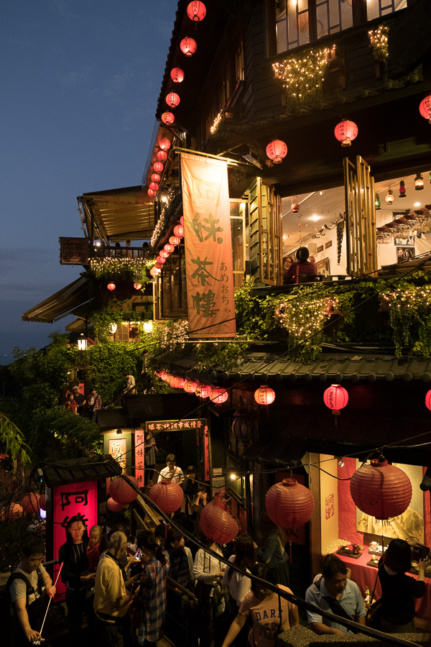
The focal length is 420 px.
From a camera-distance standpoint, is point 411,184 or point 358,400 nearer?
point 358,400

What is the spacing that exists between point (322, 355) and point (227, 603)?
4.78 meters

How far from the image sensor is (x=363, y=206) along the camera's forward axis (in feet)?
29.8

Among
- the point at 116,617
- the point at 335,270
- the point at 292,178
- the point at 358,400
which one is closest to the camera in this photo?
the point at 116,617

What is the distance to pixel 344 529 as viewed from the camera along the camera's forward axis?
33.1 feet

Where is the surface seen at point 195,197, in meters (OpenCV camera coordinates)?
(-0.42, -2.70, 8.97)

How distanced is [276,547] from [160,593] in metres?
2.75

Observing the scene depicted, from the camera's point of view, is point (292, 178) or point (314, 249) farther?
point (314, 249)

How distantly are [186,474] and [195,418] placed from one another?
222 cm

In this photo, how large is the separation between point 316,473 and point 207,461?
6452mm

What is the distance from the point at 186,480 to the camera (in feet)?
41.9

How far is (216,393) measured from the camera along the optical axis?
1031 centimetres

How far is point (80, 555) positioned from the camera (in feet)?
23.5

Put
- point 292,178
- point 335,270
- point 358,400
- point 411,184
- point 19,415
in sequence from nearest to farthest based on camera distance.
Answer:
point 358,400
point 292,178
point 411,184
point 335,270
point 19,415

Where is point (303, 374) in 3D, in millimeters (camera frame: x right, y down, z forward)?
(1670, 975, 7934)

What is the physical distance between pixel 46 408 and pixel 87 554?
15.7 meters

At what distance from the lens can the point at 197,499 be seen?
38.8 ft

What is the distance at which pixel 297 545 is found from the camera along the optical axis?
30.7ft

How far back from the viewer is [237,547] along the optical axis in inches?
255

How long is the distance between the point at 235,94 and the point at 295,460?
9948mm

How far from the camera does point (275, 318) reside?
31.1 feet

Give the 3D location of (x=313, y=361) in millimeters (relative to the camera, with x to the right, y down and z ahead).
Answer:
(2005, 786, 8547)
